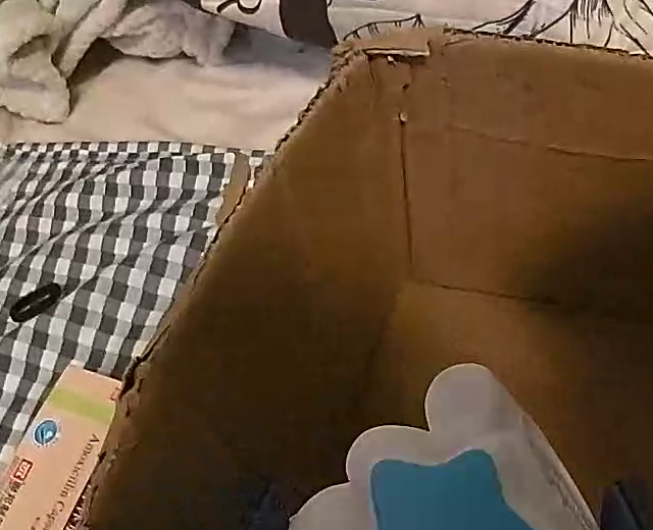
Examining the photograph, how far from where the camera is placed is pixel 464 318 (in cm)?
31.1

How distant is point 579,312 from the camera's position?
0.301 metres

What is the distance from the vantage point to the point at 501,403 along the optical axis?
92 millimetres

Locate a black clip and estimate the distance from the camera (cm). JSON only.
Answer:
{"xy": [32, 303], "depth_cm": 36.3}

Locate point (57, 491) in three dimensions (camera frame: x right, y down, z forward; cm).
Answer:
(-12.8, 9.9, 26.0)

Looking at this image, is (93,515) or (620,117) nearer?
(93,515)

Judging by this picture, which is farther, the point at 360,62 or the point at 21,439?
the point at 21,439

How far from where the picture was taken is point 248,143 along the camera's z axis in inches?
17.89

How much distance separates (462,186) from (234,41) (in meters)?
0.360

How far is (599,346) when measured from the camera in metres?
0.287

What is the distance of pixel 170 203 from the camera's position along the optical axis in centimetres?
40.2

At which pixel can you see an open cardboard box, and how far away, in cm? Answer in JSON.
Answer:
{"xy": [568, 162], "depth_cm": 24.1}

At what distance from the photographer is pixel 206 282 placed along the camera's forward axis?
0.528 ft

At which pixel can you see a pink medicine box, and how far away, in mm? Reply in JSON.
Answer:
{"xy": [49, 487], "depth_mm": 262}

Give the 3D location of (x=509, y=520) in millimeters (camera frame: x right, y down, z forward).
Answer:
(23, 33, 74)

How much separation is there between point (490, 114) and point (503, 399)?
0.561ft

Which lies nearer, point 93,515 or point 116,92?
point 93,515

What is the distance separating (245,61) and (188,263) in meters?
0.243

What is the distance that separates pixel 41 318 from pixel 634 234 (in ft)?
1.069

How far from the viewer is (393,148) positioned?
262 millimetres
